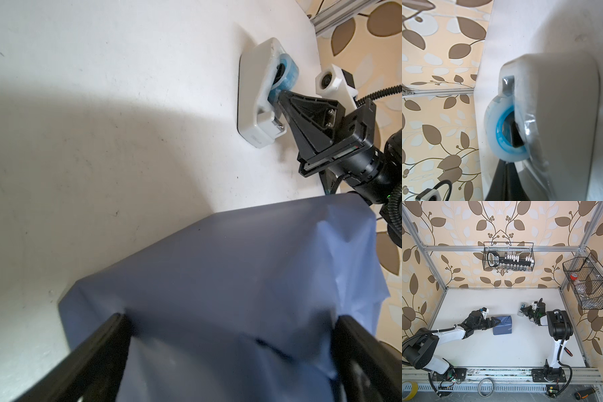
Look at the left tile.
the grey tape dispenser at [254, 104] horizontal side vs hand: right
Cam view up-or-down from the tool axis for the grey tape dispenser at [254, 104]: up
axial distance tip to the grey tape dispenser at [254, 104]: 9 inches
